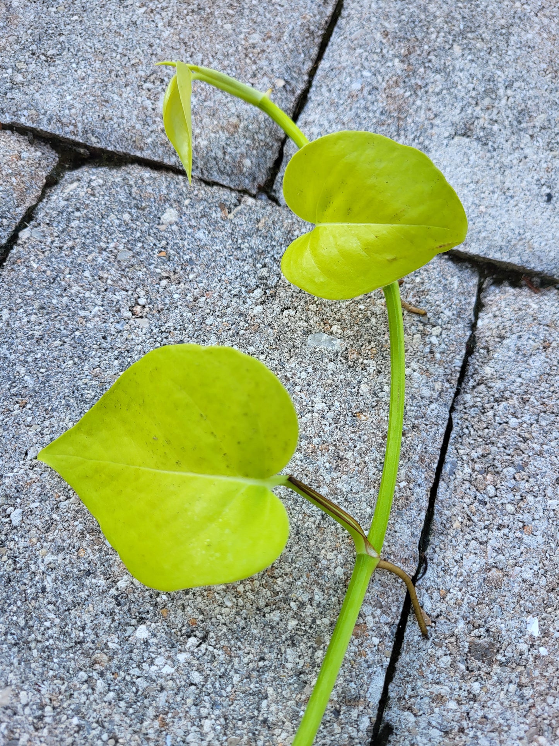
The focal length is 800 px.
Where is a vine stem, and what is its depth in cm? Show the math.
Pixel: (387, 469)
Opposite edges: (267, 92), (309, 745)
Span in pixels = √((309 − 267)² + (745 − 92)²) = 654 px
Real span ≈ 23.7 cm
Distance from the camera = focal length × real span / span in pixels = 800 × 23.7 / 654 = 29.0 cm
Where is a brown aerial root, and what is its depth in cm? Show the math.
Pixel: (410, 591)
Opposite edges: (385, 559), (428, 635)
Span in pixels = √((428 − 385)² + (635 − 559)²) = 87 px
Real span ≈ 3.2 cm
Distance from the camera = focal length × real span / span in pixels = 800 × 3.2 / 87 = 29.4 cm
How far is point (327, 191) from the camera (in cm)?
28.0
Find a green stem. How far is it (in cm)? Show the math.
Pixel: (393, 416)
Opposite edges: (379, 553), (397, 284)
Span in pixels = √((397 − 379)² + (553 − 284)²) = 270 px
Real span ≈ 10.0 cm
Distance from the camera = focal length × real span / span in pixels = 800 × 10.0 / 270 = 29.6 cm
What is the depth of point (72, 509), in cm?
30.9
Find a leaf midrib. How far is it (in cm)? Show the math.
Pixel: (185, 474)
Opposite edges: (57, 456), (281, 482)
Span in pixels = √((281 − 57)² + (482 − 456)²) = 226 px
Real span ≈ 7.4 cm
Distance from the camera = focal length × real span / span in pixels = 800 × 7.4 / 226 = 26.2 cm
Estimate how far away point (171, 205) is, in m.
0.357
